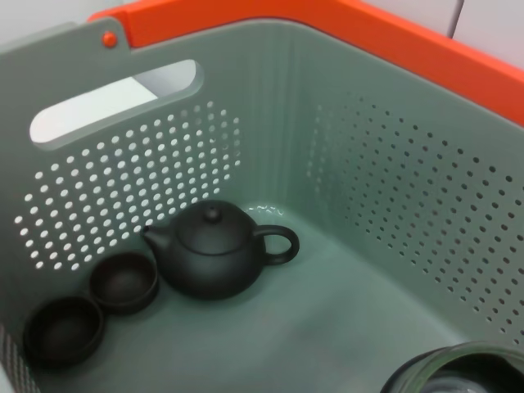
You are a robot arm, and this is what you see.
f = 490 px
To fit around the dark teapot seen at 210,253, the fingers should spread 8 centimetres.
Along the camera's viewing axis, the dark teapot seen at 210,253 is 34 centimetres out.
